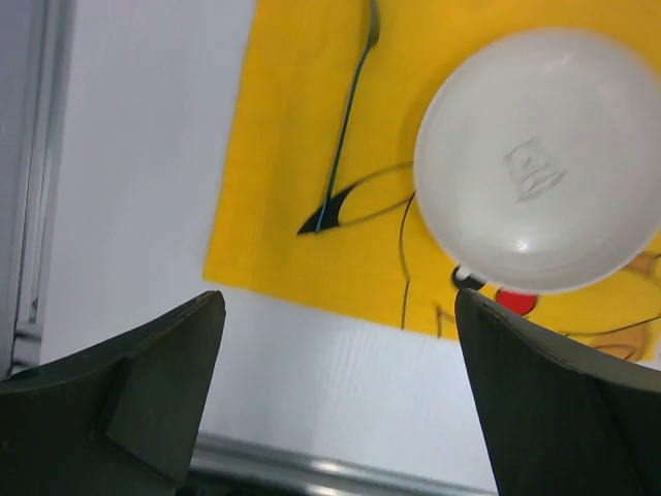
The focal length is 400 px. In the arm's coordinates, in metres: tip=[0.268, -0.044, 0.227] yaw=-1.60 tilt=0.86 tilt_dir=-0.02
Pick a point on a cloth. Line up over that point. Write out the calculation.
Cloth: pixel (375, 266)
Where the gripper would land: (344, 269)
Offset right in the image ≈ 0.026 m
Offset up in the image ≈ 0.003 m
Image right, in the arm's axes = (cos(yaw), sin(yaw)) = (cos(-1.60), sin(-1.60)) = (-0.029, -1.000)
Image up, in the arm's axes = (-sin(yaw), cos(yaw)) = (1.000, -0.029)
Move = offset right × image right + offset up × image up = 0.026 × (-0.029, -1.000) + 0.003 × (1.000, -0.029) = (0.002, -0.026) m
Target = tip + move = (0.268, -0.044) + (0.002, -0.026) = (0.270, -0.070) m
Distance to move = √(0.002² + (-0.026)²) = 0.026 m
Lined up to begin with (within 0.02 m)? 0.026 ≥ 0.02, so no
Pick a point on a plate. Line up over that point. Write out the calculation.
Plate: pixel (538, 159)
Where the gripper would land: (344, 269)
Offset right in the image ≈ 0.159 m
Offset up in the image ≈ 0.090 m
Image right, in the arm's axes = (cos(yaw), sin(yaw)) = (cos(-1.60), sin(-1.60)) = (-0.029, -1.000)
Image up, in the arm's axes = (-sin(yaw), cos(yaw)) = (1.000, -0.029)
Move = offset right × image right + offset up × image up = 0.159 × (-0.029, -1.000) + 0.090 × (1.000, -0.029) = (0.085, -0.162) m
Target = tip + move = (0.268, -0.044) + (0.085, -0.162) = (0.353, -0.206) m
Distance to move = √(0.085² + (-0.162)²) = 0.183 m
Lined up to begin with (within 0.02 m)? 0.183 ≥ 0.02, so no
